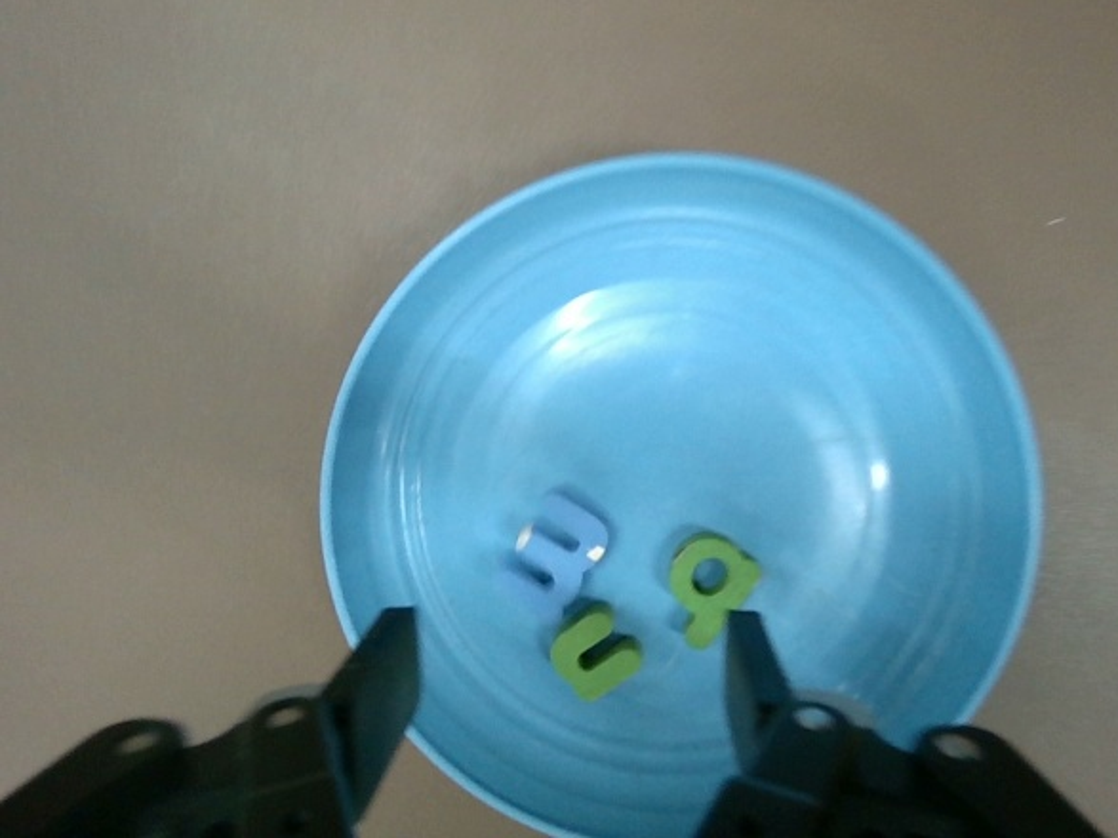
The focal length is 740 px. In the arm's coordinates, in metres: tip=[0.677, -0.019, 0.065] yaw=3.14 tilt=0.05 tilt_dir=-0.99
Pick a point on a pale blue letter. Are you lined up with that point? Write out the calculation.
Pale blue letter: at (562, 543)
Going straight down, the gripper lands at: (587, 584)
Offset right in the picture ≈ -0.007 m
Offset up in the picture ≈ 0.012 m
Picture right, in the arm's axes = (cos(yaw), sin(yaw)) = (cos(3.14), sin(3.14)) = (-1.000, 0.002)
Picture up, in the arm's axes = (-sin(yaw), cos(yaw)) = (-0.002, -1.000)
Move = offset right × picture right + offset up × picture up = -0.007 × (-1.000, 0.002) + 0.012 × (-0.002, -1.000) = (0.007, -0.012) m
New position = tip + move = (0.677, -0.019) + (0.007, -0.012) = (0.684, -0.031) m
Length of the move = √(0.007² + (-0.012)²) = 0.014 m
Lined up (within 0.02 m)? 0.014 < 0.02, so yes
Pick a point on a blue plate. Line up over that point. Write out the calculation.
Blue plate: at (762, 362)
Going straight down, the gripper lands at: (587, 584)
Offset right in the picture ≈ 0.054 m
Offset up in the picture ≈ 0.066 m
Picture right, in the arm's axes = (cos(yaw), sin(yaw)) = (cos(3.14), sin(3.14)) = (-1.000, 0.002)
Picture up, in the arm's axes = (-sin(yaw), cos(yaw)) = (-0.002, -1.000)
Move = offset right × picture right + offset up × picture up = 0.054 × (-1.000, 0.002) + 0.066 × (-0.002, -1.000) = (-0.054, -0.066) m
New position = tip + move = (0.677, -0.019) + (-0.054, -0.066) = (0.623, -0.085) m
Length of the move = √((-0.054)² + (-0.066)²) = 0.085 m
Lined up to begin with (within 0.02 m)? 0.085 ≥ 0.02, so no
